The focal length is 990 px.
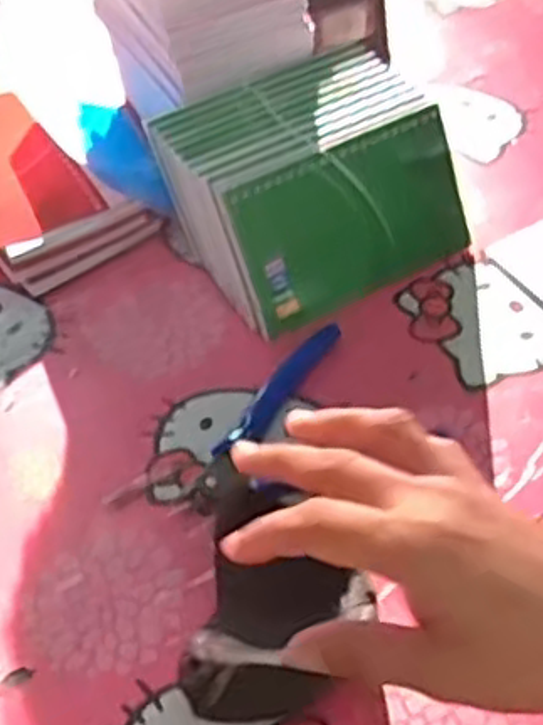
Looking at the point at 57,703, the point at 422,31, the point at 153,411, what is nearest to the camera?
the point at 57,703

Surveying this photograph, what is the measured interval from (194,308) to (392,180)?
12.3 centimetres

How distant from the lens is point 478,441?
465 millimetres

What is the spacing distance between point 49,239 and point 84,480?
141mm

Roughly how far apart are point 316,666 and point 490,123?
394 millimetres

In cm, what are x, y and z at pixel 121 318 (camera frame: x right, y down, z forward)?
(-7.8, -2.3, 51.4)

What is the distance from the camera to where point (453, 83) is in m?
0.654

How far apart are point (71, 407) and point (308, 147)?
174 mm

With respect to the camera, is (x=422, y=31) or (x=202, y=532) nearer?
(x=202, y=532)

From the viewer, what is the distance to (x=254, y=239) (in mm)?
485

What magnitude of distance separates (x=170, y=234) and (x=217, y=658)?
0.268m

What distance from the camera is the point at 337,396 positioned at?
0.478 m

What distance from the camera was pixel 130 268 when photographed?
1.757 feet

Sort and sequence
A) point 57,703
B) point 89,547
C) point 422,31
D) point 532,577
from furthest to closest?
1. point 422,31
2. point 89,547
3. point 57,703
4. point 532,577

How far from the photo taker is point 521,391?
482 mm

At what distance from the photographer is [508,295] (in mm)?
523

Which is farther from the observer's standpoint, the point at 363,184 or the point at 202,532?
the point at 363,184

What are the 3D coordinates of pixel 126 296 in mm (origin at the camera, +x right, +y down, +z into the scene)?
(-77, -35, 524)

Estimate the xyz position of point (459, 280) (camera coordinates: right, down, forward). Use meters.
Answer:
(0.100, -0.044, 0.530)

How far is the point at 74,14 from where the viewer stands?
0.694 m

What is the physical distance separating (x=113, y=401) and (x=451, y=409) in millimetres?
163

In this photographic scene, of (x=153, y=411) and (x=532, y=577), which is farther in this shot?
(x=153, y=411)

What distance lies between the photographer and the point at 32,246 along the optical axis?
0.515 meters
